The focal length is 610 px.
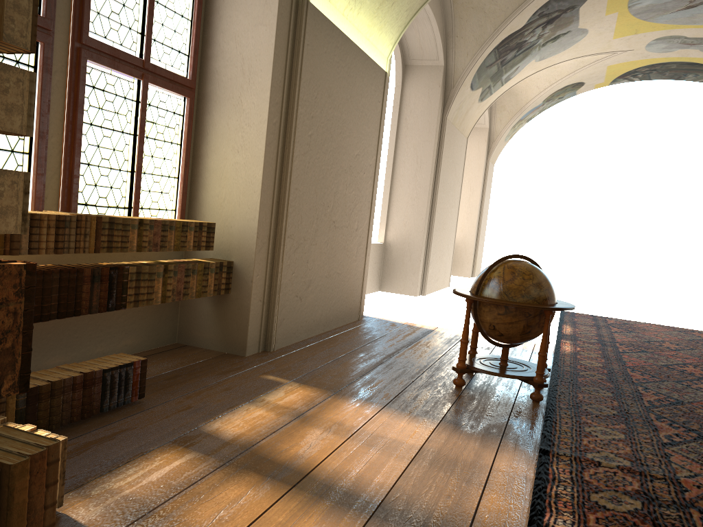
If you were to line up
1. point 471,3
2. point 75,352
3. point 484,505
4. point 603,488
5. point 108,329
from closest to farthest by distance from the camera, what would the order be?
point 484,505, point 603,488, point 75,352, point 108,329, point 471,3

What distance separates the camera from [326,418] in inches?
195

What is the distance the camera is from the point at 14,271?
2.59 metres

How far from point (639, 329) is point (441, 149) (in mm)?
5787

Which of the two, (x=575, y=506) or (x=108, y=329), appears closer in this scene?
(x=575, y=506)

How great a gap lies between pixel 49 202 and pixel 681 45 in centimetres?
1803

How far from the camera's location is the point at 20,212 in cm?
258

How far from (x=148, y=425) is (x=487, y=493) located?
2403mm

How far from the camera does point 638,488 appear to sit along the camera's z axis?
4136 mm

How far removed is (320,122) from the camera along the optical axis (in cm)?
753

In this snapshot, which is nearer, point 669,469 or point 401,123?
point 669,469

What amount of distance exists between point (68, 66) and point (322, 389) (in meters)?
3.56

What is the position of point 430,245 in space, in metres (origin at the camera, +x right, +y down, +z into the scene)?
(1.85, -0.72, 14.35)

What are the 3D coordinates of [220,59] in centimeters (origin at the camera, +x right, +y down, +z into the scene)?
(-142, -235, 661)

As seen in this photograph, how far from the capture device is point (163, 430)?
4.31m

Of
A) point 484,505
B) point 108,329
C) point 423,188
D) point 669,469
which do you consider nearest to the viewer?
point 484,505

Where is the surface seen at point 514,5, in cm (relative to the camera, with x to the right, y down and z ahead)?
(334, -553, 1248)

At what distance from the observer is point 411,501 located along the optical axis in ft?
11.9

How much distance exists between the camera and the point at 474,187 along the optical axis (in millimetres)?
21278

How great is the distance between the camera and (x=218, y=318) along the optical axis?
6789mm

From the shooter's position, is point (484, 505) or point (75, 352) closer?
point (484, 505)

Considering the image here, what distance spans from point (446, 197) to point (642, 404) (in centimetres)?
959

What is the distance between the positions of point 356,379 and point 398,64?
31.2 ft
